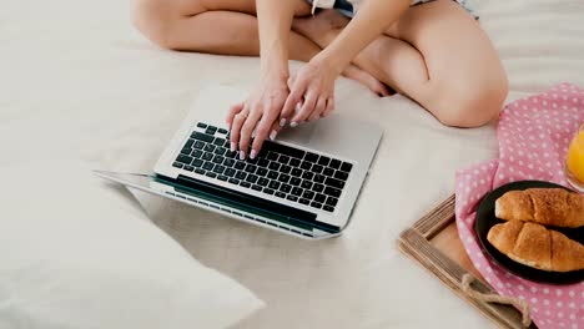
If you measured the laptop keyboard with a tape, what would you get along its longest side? The overall length of the laptop keyboard works out to 0.26m.
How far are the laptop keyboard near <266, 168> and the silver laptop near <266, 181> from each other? The real-world distance between the laptop keyboard near <266, 168> and the silver laptop near <266, 181> is approximately 0.03m.
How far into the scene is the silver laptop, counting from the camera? Looking through the camera, the silver laptop is about 1.45m away.
